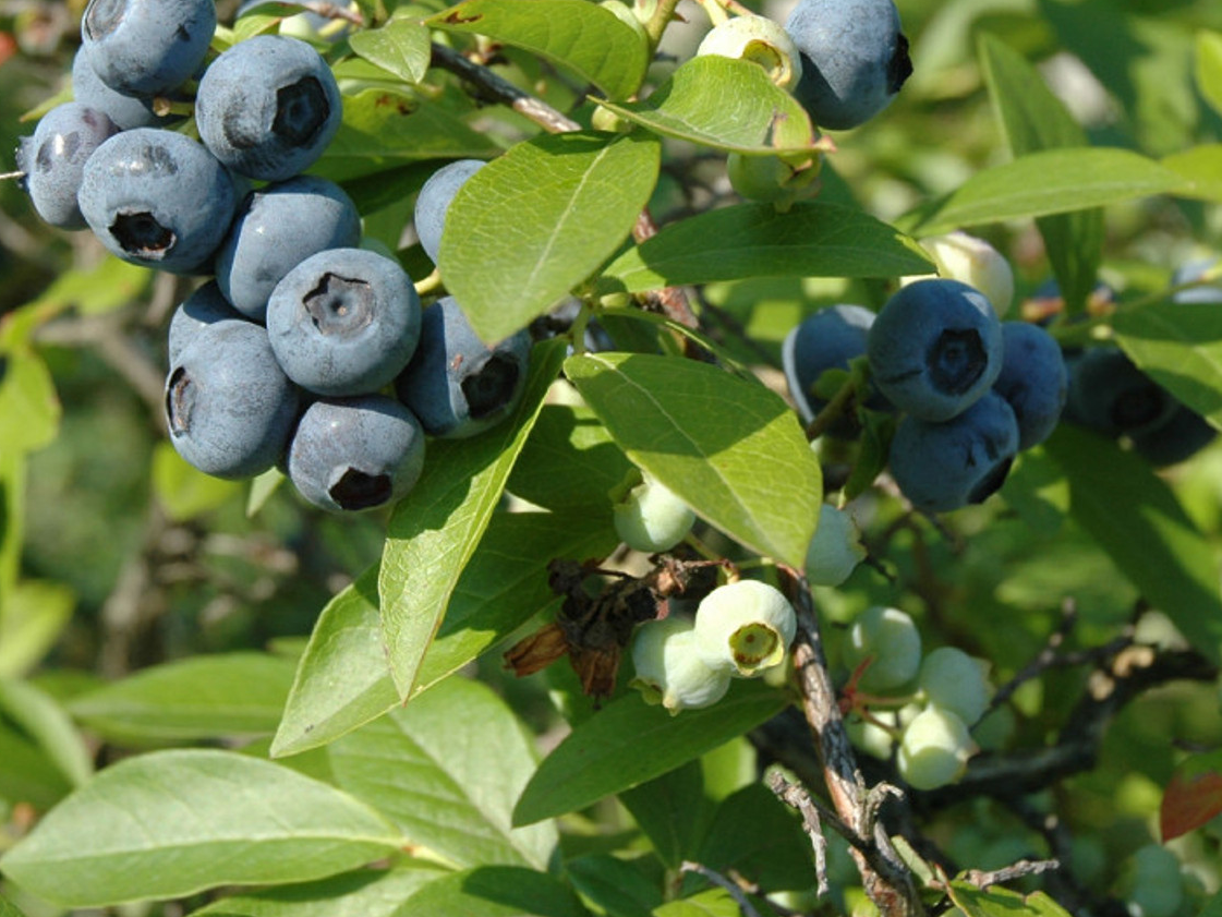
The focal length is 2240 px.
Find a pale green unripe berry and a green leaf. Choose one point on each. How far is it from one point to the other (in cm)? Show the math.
Pale green unripe berry: at (971, 266), depth ≈ 24.9 cm
Green leaf: at (193, 831), depth ≈ 26.0 cm
Gap in the image plane ≈ 11.0 cm
Depth gap = 26.0 − 24.9 = 1.1 cm
Straight-line distance = √(gap in the image plane² + depth gap²) = √(11.0² + 1.1²) = 11.1 cm
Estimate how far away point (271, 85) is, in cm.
21.0
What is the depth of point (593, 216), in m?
0.202
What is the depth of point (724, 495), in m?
0.199
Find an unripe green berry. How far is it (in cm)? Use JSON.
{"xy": [743, 628], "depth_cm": 21.3}
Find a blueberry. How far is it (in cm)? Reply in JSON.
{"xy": [230, 401], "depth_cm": 21.0}
